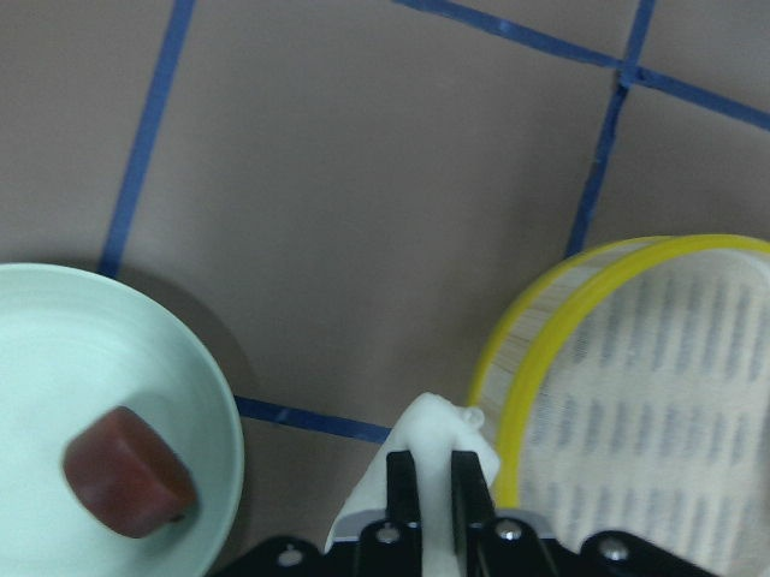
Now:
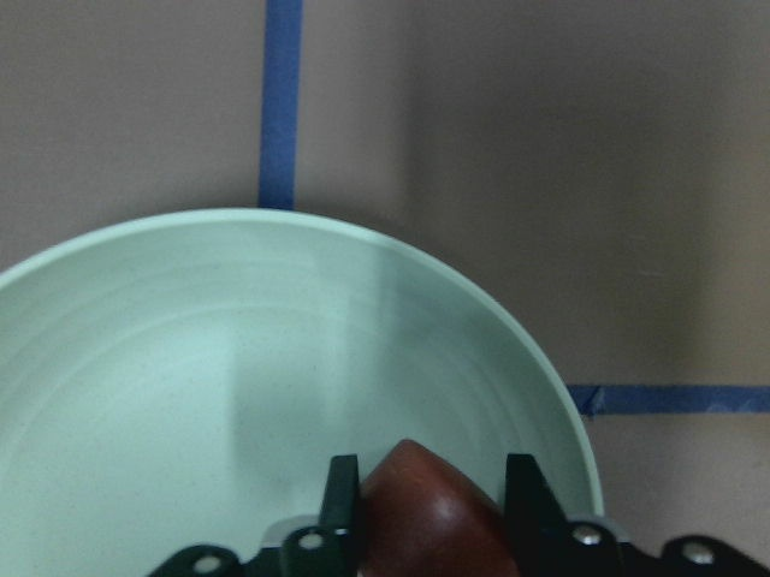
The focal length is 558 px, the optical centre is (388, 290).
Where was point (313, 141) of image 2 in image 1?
[140, 226]
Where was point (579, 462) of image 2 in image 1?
[230, 435]
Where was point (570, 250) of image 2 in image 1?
[281, 320]
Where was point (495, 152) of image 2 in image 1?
[246, 255]
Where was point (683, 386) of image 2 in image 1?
[341, 420]
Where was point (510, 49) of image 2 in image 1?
[266, 202]
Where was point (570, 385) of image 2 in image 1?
[267, 402]
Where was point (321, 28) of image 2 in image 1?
[160, 169]
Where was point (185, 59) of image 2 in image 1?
[81, 170]
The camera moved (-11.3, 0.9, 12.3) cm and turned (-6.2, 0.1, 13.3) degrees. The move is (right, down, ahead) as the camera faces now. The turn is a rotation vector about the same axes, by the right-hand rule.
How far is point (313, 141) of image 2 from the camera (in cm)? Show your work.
Same point in image 1: (140, 226)
Lens distortion: small
With the camera's turn undone = (140, 226) rotated by (6.2, -0.1, -13.3) degrees = (120, 225)
Parallax in x = 120 - 313 = -193 px
Pixels from centre = 120 - 388 = -268 px
Depth = (focal length * move right - pixels from centre * move ahead) / parallax = (558 * (-11.3) - (-268) * 12.3) / (-193) = (-6305.4 - (-3296.4)) / (-193) = -3009 / (-193) = 15.6 cm
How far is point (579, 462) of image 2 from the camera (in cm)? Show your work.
Same point in image 1: (230, 435)
Lens distortion: small
With the camera's turn undone = (230, 435) rotated by (6.2, -0.1, -13.3) degrees = (263, 404)
Parallax in x = 263 - 579 = -316 px
Pixels from centre = 263 - 388 = -125 px
Depth = (focal length * move right - pixels from centre * move ahead) / parallax = (558 * (-11.3) - (-125) * 12.3) / (-316) = (-6305.4 - (-1537.5)) / (-316) = -4767.9 / (-316) = 15.1 cm
